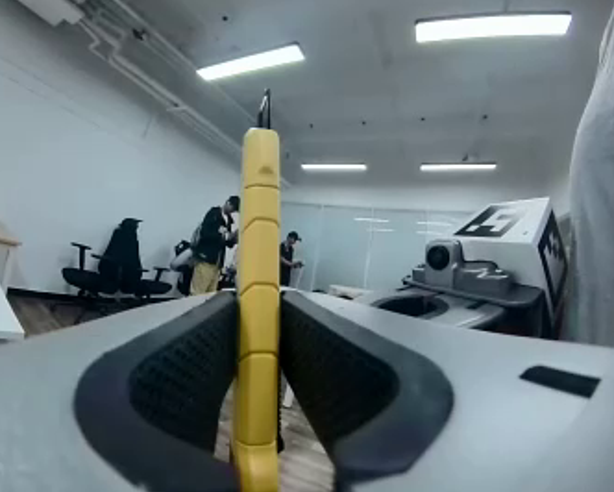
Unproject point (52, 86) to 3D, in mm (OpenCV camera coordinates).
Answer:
(-2527, -1422, 1742)

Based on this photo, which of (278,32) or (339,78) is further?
(339,78)

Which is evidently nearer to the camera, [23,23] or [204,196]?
[23,23]

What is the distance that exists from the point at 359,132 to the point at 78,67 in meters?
4.468

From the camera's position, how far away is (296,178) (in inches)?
230.95

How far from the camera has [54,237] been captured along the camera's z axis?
7.354 feet

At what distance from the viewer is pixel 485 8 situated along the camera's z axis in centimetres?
185.2

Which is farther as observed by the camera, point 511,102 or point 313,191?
point 313,191

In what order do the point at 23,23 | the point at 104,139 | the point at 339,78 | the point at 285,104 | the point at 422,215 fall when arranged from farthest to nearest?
the point at 422,215, the point at 285,104, the point at 339,78, the point at 104,139, the point at 23,23

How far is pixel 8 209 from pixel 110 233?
3.913 ft

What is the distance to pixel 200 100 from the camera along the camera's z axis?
343.4 cm

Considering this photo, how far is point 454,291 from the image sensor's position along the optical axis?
0.212m

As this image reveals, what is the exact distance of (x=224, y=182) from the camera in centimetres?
459.7

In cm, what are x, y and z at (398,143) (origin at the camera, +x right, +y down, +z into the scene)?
(179.0, -184.7, 502.0)

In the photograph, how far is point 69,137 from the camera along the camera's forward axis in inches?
82.34

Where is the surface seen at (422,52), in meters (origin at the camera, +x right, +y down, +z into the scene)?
(1.419, -2.064, 2.603)

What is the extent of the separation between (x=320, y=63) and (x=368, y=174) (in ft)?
8.985

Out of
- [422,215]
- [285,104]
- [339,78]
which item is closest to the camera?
[339,78]

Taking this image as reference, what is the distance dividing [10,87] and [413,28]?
411.4cm

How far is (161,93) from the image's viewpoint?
257.7cm

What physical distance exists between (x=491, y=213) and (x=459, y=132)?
5085mm

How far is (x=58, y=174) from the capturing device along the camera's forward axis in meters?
2.106

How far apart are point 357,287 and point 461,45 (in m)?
4.084
